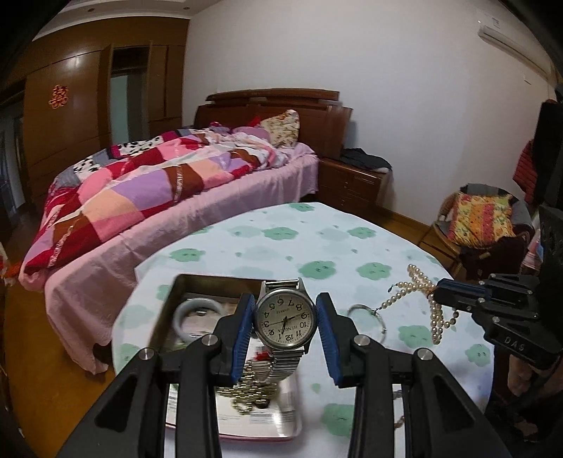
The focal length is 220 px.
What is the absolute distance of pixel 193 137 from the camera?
130.7 cm

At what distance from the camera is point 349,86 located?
1.510m

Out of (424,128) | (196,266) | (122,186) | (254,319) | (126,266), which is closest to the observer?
(254,319)

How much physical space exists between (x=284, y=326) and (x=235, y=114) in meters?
2.489

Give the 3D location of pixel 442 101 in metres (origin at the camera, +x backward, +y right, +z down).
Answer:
(-1.129, 1.309, -1.168)

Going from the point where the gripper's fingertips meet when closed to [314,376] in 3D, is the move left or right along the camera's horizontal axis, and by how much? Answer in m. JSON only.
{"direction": "right", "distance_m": 0.035}

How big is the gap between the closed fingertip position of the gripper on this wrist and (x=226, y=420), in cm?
15.5

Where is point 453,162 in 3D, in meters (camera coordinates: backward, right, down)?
(-1.325, 1.432, -0.677)

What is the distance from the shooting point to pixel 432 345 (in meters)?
0.235

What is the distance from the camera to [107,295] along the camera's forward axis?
0.586 metres

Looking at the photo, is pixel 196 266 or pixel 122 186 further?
pixel 122 186

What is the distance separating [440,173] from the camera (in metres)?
1.432

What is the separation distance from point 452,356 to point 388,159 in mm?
1834

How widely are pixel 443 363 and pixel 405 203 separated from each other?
1853 mm

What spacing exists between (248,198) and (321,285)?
88.5cm

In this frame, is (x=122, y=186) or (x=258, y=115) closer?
(x=122, y=186)

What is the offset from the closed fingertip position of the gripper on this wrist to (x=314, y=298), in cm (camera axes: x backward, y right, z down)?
(-18.7, 4.6, 4.8)

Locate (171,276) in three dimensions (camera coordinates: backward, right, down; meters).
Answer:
(-0.315, -0.183, 0.055)

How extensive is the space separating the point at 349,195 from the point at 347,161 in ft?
0.965

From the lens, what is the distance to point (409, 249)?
422 millimetres

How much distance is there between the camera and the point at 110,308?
603mm

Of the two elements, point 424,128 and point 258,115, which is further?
point 258,115

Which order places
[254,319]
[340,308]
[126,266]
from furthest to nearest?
[126,266], [340,308], [254,319]

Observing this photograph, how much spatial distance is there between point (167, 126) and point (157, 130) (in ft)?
0.652

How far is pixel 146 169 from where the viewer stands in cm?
86.6

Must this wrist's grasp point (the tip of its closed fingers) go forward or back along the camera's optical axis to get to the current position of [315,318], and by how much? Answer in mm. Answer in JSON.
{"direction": "back", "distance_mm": 21}

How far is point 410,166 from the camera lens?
1.573m
